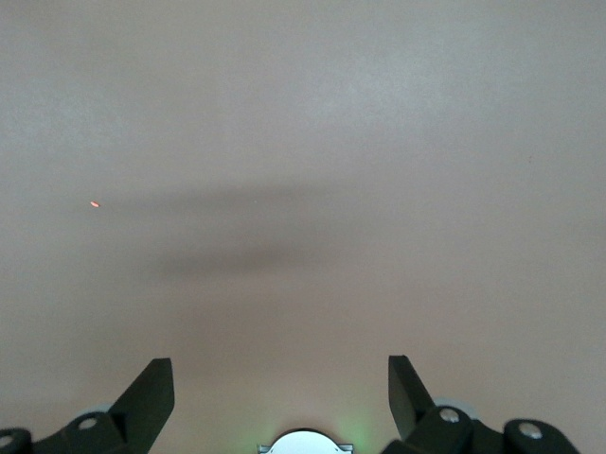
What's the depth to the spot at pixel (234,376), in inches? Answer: About 27 in from the camera.
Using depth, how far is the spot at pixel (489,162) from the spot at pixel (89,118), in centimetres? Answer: Around 62 cm, point to point.
